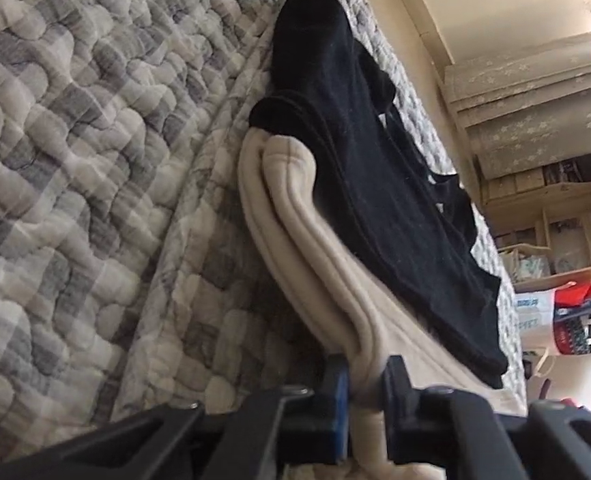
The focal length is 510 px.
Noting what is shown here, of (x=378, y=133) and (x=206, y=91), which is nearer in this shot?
(x=206, y=91)

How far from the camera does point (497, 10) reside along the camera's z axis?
2.163m

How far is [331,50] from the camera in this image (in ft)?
0.947

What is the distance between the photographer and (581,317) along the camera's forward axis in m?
1.941

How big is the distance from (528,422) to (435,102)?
7.838 feet

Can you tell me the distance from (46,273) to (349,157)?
182 millimetres

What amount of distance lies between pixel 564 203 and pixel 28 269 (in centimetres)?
282.0

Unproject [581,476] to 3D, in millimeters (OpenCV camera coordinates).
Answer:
(42, 36, 61)

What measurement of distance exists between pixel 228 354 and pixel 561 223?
2.836 meters

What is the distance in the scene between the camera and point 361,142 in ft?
1.109

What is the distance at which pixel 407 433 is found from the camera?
9.5cm

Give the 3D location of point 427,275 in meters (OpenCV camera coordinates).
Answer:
(0.101, 0.027, 0.383)

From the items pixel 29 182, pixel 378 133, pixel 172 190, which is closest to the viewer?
pixel 29 182

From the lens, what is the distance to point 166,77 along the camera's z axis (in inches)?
8.70

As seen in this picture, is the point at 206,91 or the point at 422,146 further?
the point at 422,146

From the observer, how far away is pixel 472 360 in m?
0.424

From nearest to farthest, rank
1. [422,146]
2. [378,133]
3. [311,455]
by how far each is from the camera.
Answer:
[311,455] → [378,133] → [422,146]

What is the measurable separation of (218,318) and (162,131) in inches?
3.26

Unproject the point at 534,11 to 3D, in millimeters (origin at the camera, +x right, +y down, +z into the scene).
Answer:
(1131, -1131, 2107)

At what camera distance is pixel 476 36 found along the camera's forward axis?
229.8 centimetres

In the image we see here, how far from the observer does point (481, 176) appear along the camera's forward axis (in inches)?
106.46

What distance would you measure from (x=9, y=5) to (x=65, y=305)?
11.2 centimetres

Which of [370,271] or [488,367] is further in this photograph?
[488,367]
